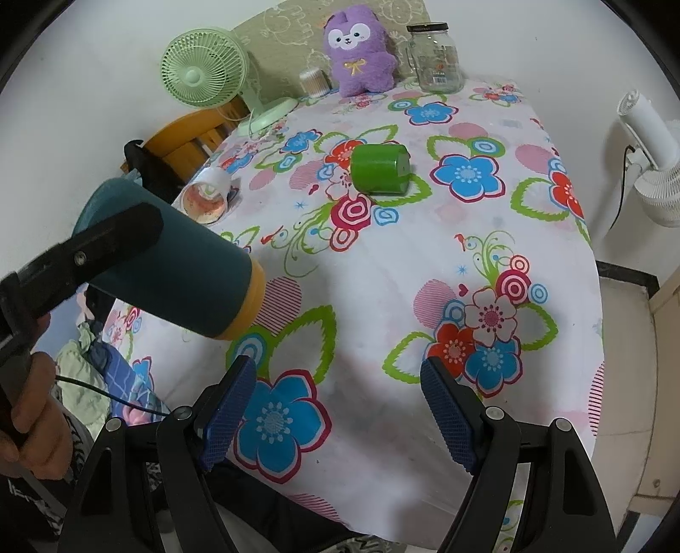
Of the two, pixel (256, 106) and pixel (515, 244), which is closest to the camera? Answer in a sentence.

Pixel (515, 244) is closest.

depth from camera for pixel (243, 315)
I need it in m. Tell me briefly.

Around 0.141 metres.

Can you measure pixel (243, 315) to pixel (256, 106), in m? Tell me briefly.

0.615 metres or so.

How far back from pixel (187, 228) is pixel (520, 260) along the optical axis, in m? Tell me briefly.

Close to 0.061 metres.

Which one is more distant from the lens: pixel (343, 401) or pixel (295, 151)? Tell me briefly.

Pixel (295, 151).

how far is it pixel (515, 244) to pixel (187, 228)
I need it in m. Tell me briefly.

Close to 0.228 metres.

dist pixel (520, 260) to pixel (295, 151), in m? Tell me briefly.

Approximately 0.358 metres.

